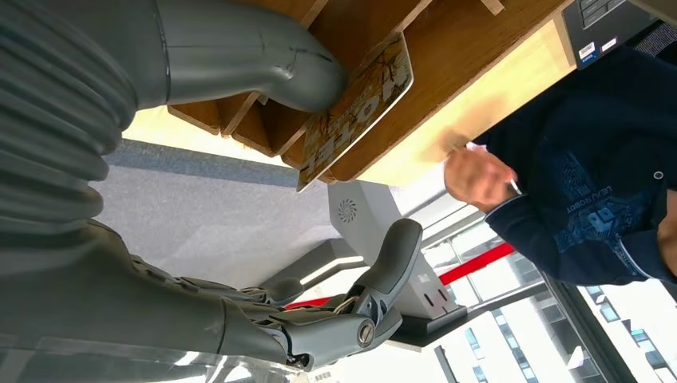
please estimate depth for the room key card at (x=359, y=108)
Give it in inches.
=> I'd estimate 4.4 in.
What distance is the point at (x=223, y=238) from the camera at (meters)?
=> Somewhere near 2.217 m.
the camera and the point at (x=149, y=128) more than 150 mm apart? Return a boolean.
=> true
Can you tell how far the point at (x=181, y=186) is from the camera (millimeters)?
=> About 1650 mm.
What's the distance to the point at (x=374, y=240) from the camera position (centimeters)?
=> That's 123.2 cm.
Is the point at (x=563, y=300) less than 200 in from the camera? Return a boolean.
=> true
